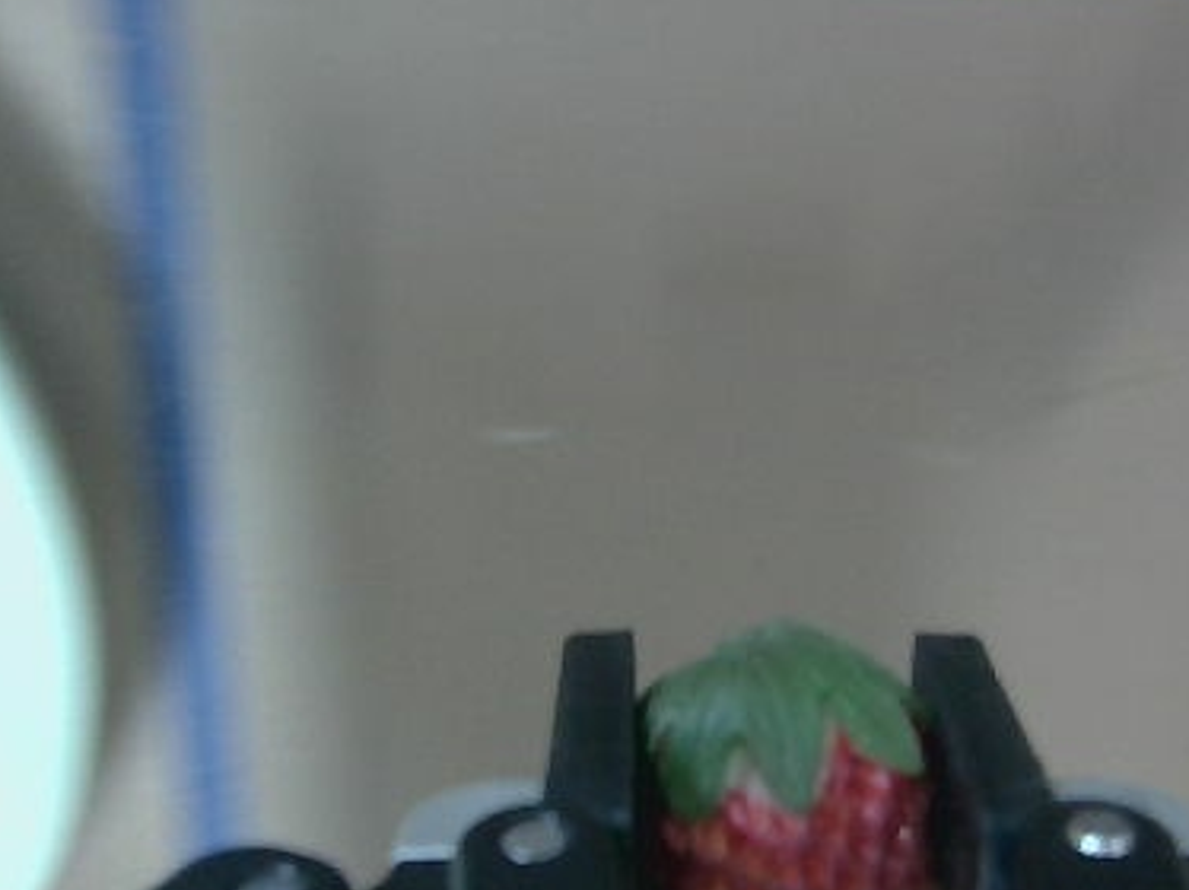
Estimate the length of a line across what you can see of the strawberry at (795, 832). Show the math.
Physical span ≈ 2.1 cm
Endpoints: (648, 835), (922, 831)
Apparent span = sqrt((922 - 648)^2 + (835 - 831)^2) = 274 px
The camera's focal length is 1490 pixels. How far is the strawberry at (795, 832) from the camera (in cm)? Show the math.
Distance = focal length * physical span / apparent span = 1490 * 2.1 / 274 = 11.4 cm
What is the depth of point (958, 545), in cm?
22.2
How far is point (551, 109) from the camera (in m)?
0.20
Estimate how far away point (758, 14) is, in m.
0.20
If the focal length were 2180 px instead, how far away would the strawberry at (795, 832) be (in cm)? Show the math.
Distance = focal length * physical span / apparent span = 2180 * 2.1 / 274 = 16.7 cm
